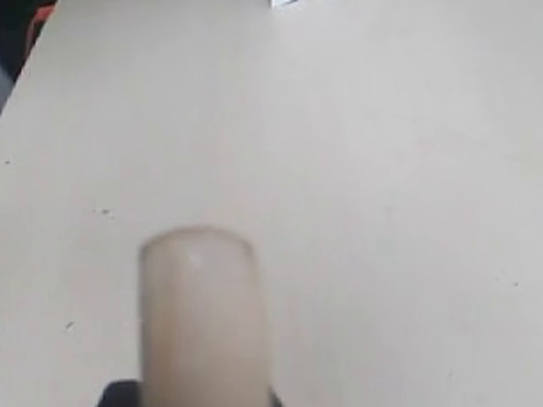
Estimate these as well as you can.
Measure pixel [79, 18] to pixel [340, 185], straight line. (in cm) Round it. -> 36 cm
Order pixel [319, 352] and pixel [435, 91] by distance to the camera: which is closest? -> pixel [319, 352]
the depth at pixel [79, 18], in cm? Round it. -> 74 cm
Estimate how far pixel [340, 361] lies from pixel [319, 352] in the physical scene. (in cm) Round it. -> 1 cm
